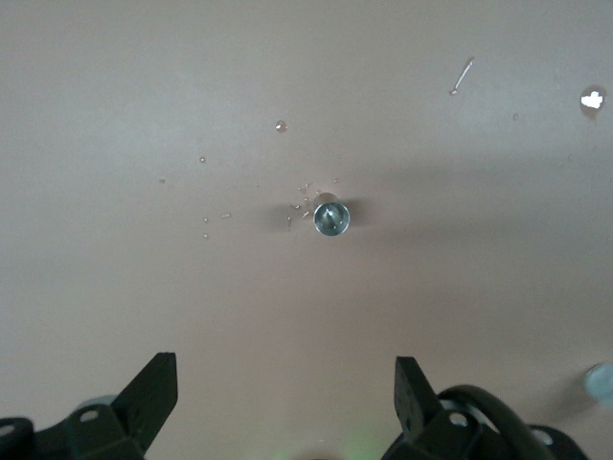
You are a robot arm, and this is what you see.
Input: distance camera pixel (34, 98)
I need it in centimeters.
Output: 56.0cm
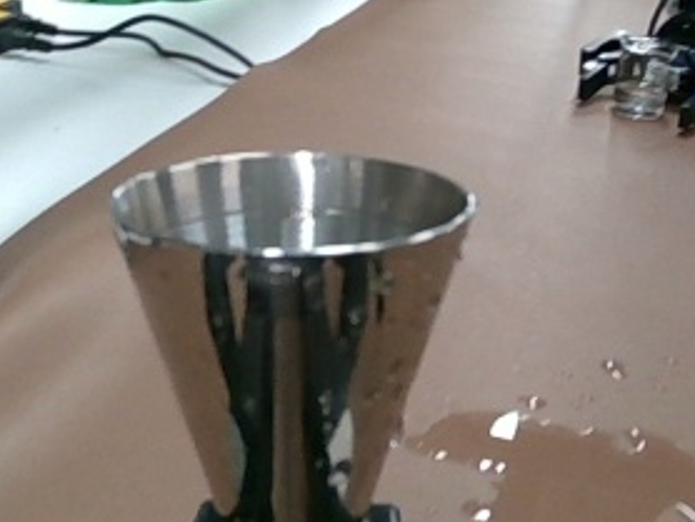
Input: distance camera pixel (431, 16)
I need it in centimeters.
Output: 107.0cm
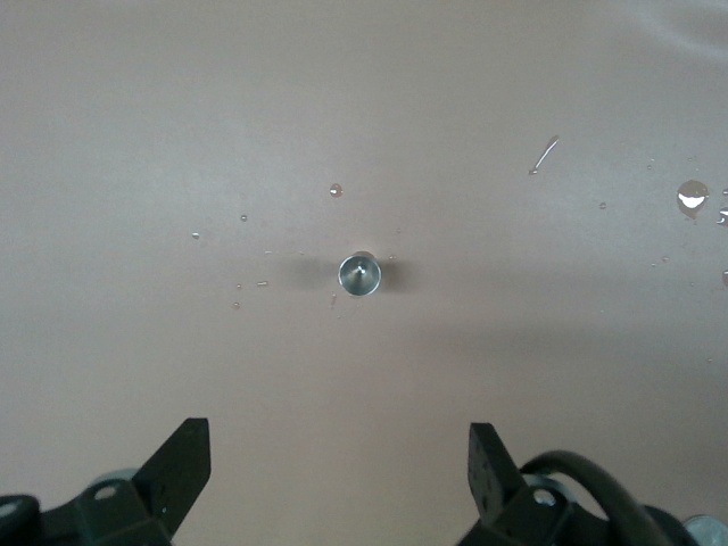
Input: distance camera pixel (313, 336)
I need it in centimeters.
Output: 63.7cm
